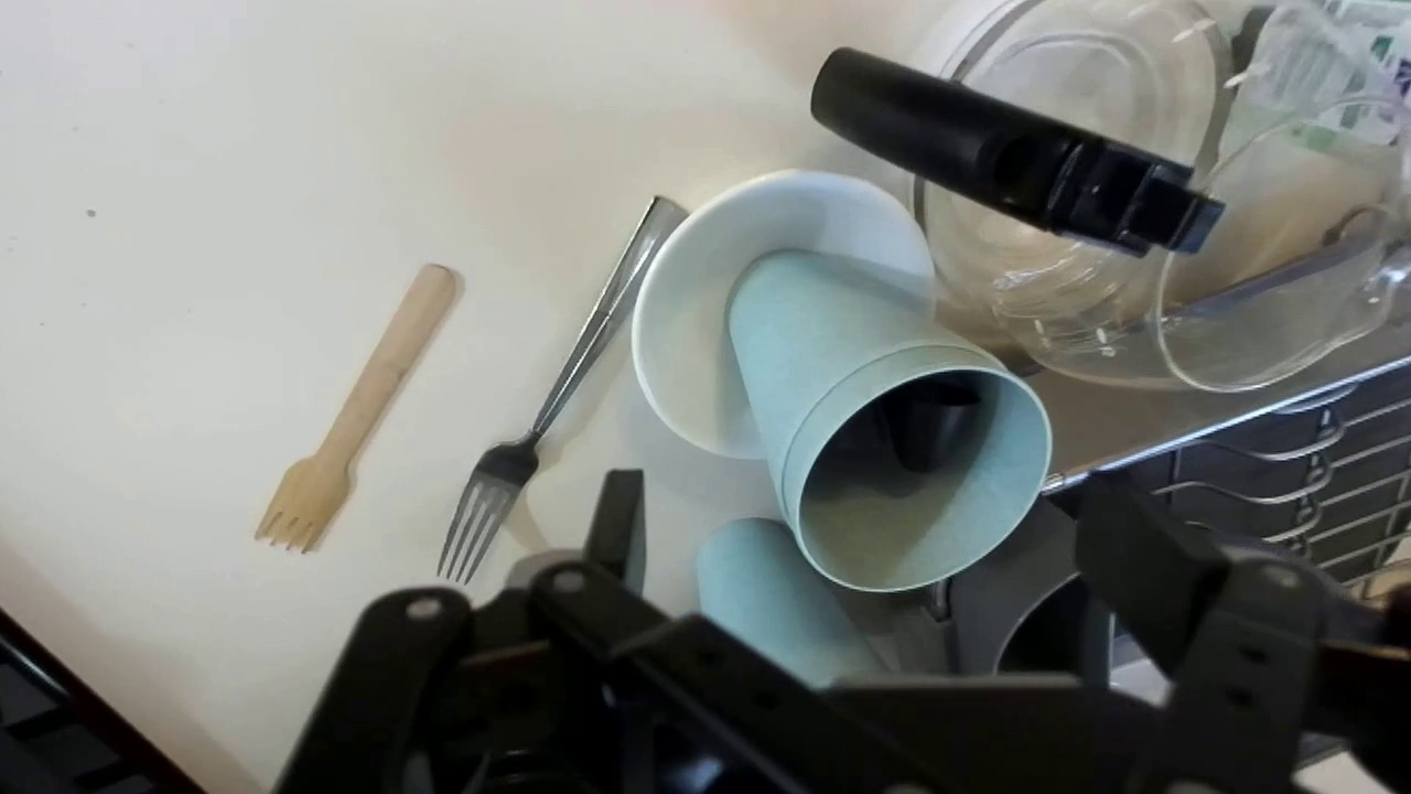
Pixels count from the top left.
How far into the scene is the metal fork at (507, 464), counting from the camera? 38 centimetres
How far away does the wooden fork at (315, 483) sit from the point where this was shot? 37 centimetres
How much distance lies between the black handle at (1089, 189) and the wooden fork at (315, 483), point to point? 33 centimetres
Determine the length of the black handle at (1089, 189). 13 centimetres
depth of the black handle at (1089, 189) 23 centimetres
